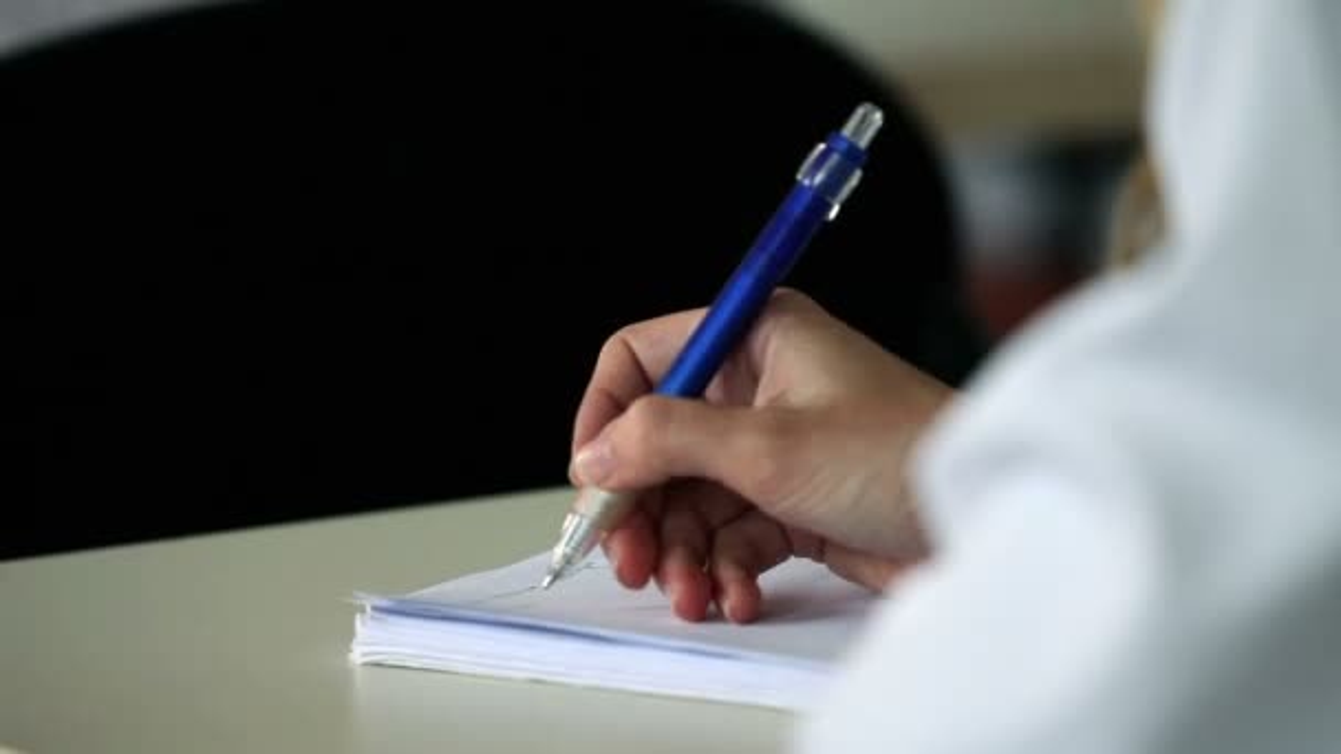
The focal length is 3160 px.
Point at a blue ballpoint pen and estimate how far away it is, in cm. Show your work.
Location: (735, 311)
Opposite edges: (545, 585), (876, 109)
Apparent span = √((876 - 545)² + (585 - 109)²) = 580 px
Physical span ≈ 13.7 cm
Depth = focal length · physical span / apparent span = 3160 · 13.7 / 580 = 74.6 cm
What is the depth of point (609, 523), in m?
0.747
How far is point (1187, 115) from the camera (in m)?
0.493
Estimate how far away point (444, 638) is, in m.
0.719
